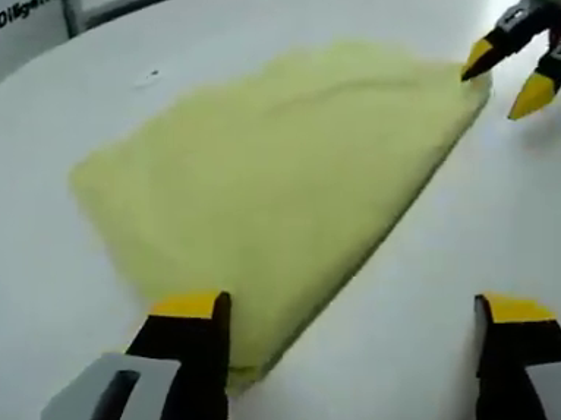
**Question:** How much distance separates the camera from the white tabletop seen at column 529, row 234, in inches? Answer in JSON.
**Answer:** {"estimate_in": 5.7}

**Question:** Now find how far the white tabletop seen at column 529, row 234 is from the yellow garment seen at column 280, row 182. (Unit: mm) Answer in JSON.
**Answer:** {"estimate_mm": 160}

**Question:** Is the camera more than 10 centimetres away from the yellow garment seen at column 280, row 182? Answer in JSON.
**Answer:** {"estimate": true}

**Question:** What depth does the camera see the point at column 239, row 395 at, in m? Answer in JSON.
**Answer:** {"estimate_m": 0.117}

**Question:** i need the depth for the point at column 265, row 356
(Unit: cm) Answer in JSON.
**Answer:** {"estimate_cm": 12.5}

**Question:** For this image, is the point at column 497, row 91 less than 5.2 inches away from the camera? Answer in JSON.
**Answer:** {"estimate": false}

